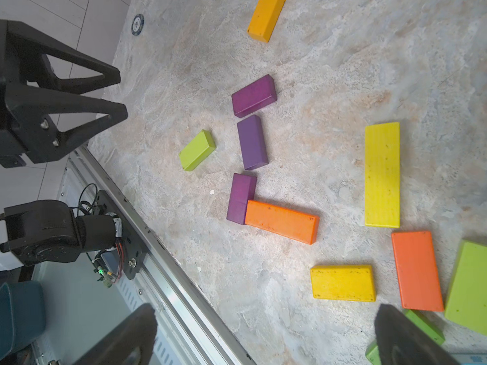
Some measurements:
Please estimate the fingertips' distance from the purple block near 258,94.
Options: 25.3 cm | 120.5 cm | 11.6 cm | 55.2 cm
25.3 cm
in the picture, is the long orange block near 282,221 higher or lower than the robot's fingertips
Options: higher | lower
higher
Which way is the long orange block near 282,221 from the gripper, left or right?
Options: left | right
right
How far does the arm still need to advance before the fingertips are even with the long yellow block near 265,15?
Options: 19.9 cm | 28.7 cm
28.7 cm
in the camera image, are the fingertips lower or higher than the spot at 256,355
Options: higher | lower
higher
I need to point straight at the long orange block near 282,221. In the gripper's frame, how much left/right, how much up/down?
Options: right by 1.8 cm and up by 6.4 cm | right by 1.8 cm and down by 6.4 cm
right by 1.8 cm and down by 6.4 cm
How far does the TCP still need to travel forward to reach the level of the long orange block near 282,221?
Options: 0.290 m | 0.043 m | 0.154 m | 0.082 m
0.154 m
